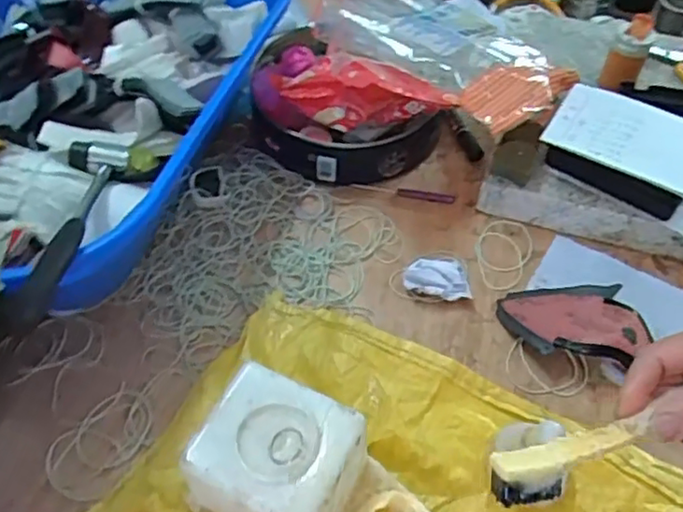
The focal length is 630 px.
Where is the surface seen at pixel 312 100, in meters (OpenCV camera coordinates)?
(-0.036, -0.193, 0.785)

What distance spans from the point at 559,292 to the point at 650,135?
220 millimetres

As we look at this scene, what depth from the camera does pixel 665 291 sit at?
2.342 feet

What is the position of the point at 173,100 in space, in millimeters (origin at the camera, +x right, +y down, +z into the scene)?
(-178, -164, 669)

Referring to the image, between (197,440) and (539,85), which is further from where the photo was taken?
(539,85)

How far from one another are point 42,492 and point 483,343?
0.448 metres

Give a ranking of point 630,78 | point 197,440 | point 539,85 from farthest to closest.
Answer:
point 630,78 → point 539,85 → point 197,440

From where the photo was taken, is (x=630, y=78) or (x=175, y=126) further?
(x=630, y=78)

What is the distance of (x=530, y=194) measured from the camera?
742 mm

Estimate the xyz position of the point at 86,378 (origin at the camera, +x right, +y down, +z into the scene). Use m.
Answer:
(-0.260, 0.125, 0.648)

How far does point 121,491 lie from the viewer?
568mm

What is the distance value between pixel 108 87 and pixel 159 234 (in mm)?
178

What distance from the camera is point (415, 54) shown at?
2.485 feet

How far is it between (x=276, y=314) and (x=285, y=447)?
21.7cm

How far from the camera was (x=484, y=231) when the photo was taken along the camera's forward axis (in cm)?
77.0

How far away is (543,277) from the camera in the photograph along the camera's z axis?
72.3 cm

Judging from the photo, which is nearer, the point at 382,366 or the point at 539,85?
the point at 382,366

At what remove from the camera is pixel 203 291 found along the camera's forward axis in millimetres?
705

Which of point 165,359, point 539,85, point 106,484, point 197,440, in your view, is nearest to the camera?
point 197,440

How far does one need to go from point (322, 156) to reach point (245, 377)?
1.152 feet

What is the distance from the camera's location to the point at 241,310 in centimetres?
69.7

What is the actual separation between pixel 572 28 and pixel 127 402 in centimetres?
78.7

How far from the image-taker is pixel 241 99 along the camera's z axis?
0.937m
